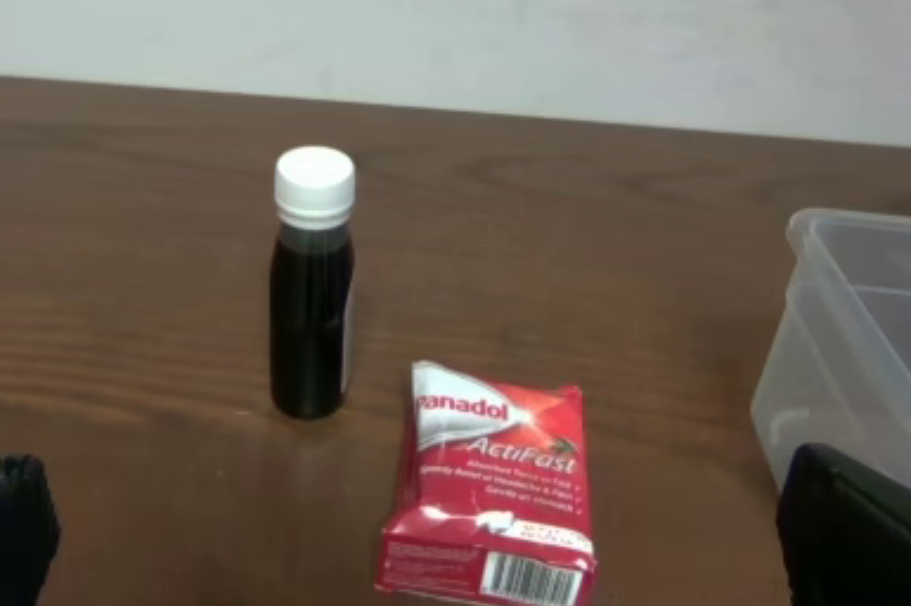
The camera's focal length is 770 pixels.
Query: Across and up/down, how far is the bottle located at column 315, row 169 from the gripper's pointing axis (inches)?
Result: 1.2 in to the left, then 1.4 in down.
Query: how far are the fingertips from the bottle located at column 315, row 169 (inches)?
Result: Approximately 7.7 in.
